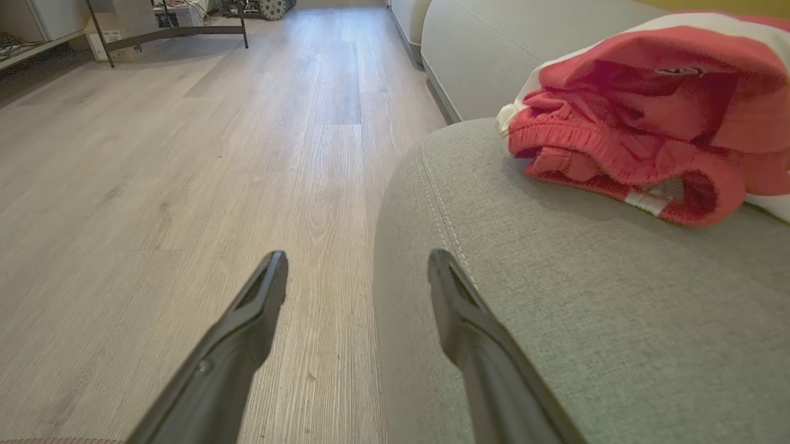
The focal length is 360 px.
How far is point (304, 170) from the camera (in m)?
0.995
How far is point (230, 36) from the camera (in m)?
2.398
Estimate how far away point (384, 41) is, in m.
2.163
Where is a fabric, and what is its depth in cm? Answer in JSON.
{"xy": [694, 63], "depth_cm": 16.9}
